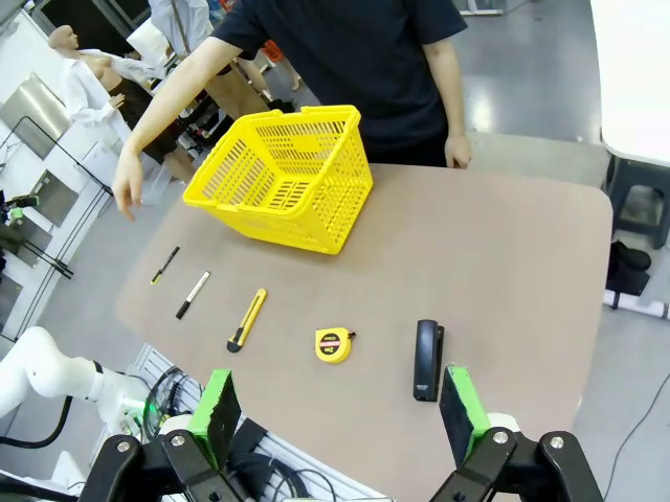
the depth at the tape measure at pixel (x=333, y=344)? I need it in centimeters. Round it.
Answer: 62 cm
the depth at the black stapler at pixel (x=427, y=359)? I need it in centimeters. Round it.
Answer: 51 cm
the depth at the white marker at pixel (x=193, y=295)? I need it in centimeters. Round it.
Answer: 88 cm
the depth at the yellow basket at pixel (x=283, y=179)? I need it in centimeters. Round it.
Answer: 93 cm
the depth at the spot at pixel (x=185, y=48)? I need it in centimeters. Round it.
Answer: 171 cm
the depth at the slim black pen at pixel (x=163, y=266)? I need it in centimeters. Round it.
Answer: 101 cm
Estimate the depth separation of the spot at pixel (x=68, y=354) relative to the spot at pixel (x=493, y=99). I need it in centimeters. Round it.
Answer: 49 cm
